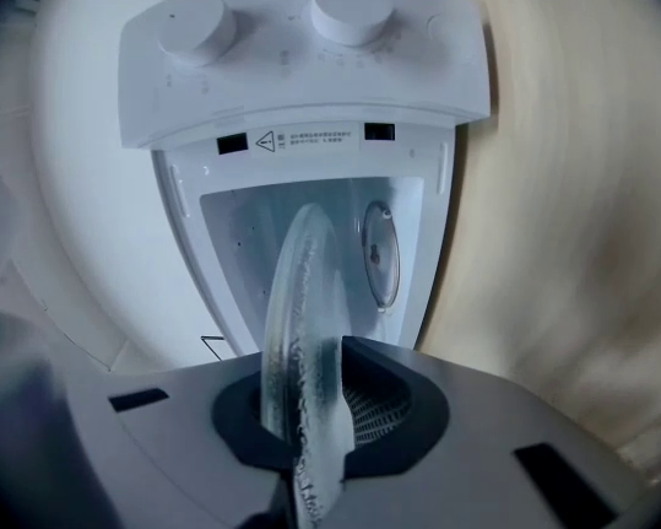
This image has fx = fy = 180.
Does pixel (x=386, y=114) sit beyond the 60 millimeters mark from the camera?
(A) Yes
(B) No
(A) Yes
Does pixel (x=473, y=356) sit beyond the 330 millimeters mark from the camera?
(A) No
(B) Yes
(A) No
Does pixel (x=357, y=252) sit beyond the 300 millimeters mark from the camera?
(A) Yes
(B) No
(A) Yes
